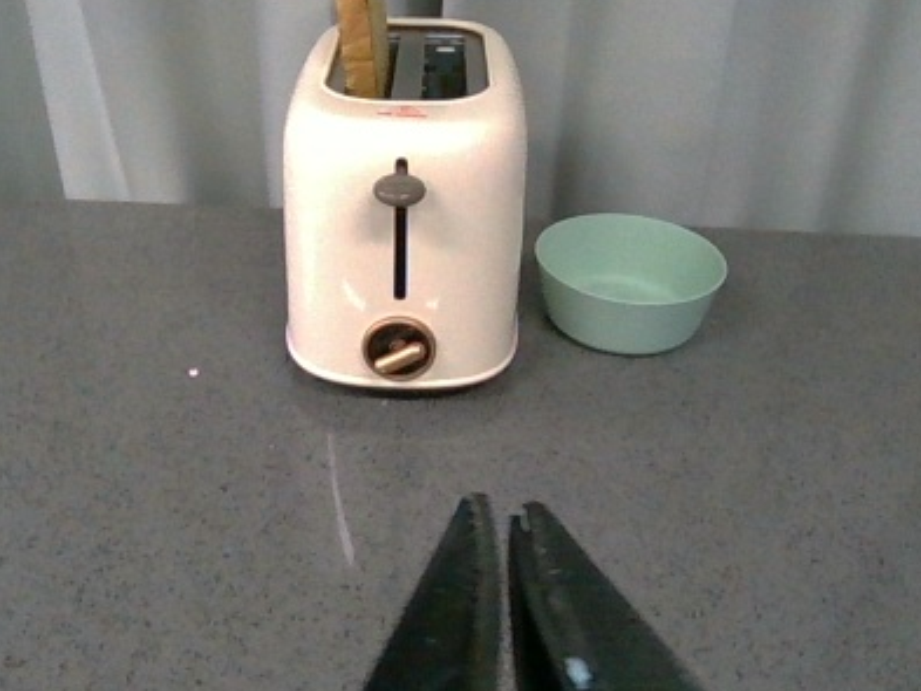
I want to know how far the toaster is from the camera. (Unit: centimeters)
Estimated at 43.9 cm.

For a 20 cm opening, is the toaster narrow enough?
Yes.

